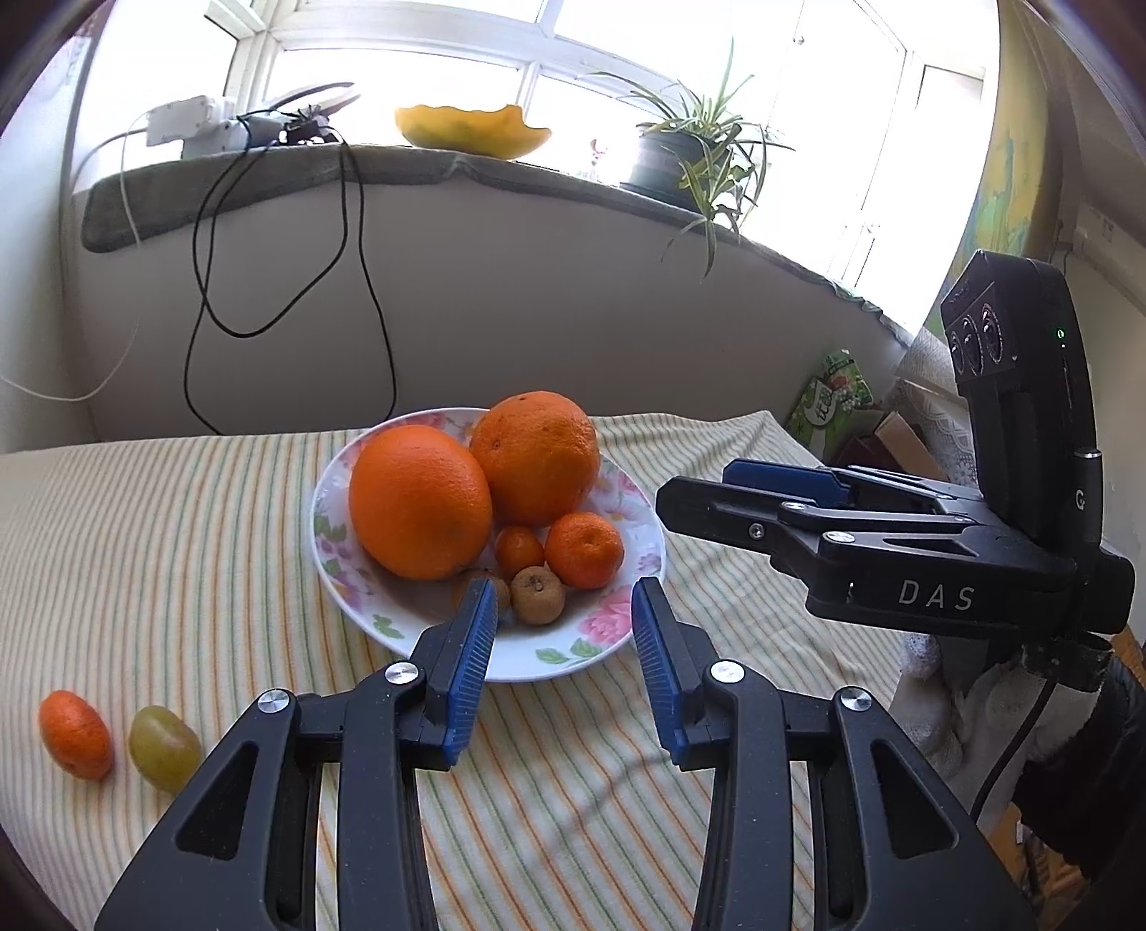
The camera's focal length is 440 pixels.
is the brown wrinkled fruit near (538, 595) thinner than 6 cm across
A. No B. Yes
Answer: B
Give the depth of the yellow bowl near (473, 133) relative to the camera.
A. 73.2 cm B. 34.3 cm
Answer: B
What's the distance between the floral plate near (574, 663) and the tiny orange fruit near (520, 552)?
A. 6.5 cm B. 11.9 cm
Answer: A
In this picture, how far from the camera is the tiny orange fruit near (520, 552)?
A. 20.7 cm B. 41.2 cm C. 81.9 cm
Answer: A
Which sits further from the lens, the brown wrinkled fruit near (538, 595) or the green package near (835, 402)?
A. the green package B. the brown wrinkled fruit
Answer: A
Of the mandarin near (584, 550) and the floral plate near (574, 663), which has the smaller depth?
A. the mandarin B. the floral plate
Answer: B
